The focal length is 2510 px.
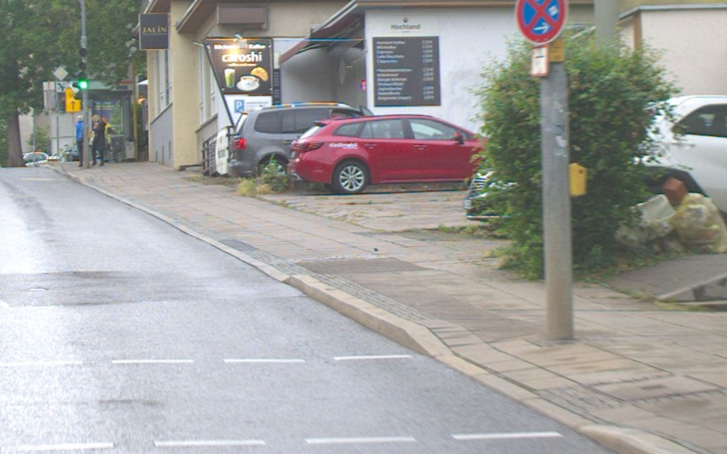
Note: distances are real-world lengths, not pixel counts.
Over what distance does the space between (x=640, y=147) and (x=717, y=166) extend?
291cm

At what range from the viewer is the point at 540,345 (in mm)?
15809

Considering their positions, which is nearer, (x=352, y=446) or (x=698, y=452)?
(x=698, y=452)

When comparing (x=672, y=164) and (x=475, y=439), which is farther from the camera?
(x=672, y=164)

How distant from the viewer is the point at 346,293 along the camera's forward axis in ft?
68.1

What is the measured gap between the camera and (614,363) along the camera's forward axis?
14564mm

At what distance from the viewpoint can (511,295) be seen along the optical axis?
65.1ft

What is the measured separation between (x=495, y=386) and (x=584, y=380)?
0.49m

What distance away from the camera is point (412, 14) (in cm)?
5572

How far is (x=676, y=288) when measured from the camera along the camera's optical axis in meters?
20.1

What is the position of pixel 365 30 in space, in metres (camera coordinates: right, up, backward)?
(0.05, 4.67, -60.12)

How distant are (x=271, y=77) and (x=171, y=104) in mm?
24682

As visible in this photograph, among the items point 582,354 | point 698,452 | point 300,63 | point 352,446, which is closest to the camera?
point 698,452

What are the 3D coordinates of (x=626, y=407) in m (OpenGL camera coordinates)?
(1.31, -0.90, -12.71)

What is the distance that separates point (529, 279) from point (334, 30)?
35.8m

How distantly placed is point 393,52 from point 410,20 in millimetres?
807

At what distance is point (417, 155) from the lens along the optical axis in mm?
45893

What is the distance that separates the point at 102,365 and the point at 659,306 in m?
5.29

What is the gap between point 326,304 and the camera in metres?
20.2

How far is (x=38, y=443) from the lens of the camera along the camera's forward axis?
11661mm

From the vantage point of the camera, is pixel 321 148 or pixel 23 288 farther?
pixel 321 148

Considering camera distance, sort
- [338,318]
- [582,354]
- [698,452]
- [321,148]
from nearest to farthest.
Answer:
1. [698,452]
2. [582,354]
3. [338,318]
4. [321,148]

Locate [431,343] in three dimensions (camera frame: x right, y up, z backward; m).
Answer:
(0.44, -0.76, -16.46)
